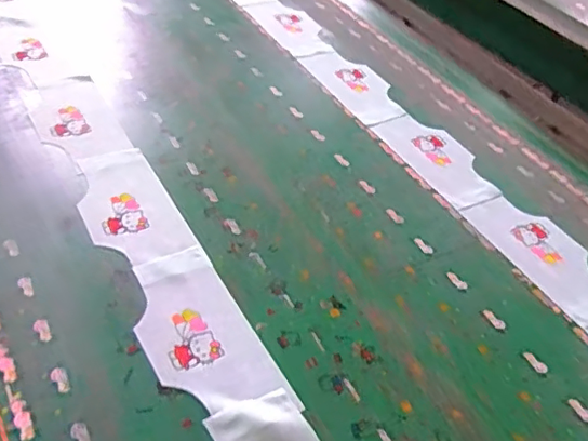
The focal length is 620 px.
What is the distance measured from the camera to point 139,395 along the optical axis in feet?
2.317

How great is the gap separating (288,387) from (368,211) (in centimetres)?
36.3

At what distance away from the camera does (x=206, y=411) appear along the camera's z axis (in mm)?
707

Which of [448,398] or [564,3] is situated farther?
[564,3]

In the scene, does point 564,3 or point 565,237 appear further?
point 564,3

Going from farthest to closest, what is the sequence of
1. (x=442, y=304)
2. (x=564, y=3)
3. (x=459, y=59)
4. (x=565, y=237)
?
(x=564, y=3) → (x=459, y=59) → (x=565, y=237) → (x=442, y=304)

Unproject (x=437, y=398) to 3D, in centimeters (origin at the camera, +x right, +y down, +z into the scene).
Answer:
(17.7, 22.1, 78.3)

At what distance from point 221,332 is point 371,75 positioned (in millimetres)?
755

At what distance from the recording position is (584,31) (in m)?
1.759

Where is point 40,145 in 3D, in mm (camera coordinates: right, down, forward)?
(-419, -124, 1005)

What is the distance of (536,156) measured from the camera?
3.950 ft

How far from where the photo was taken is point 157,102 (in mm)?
1160

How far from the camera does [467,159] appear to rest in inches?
46.23

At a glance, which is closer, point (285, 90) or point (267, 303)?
point (267, 303)

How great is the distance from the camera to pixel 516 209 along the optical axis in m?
1.075

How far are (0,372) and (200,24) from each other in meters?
0.959

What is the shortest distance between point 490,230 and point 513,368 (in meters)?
0.263

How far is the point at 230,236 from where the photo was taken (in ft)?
3.036

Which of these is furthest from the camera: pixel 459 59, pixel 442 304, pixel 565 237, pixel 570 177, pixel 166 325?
pixel 459 59

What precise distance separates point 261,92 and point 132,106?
9.86 inches

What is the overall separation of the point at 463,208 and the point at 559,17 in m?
1.101

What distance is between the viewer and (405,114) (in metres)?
1.244

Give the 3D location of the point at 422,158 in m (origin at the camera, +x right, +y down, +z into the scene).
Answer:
(0.233, -0.114, 1.151)
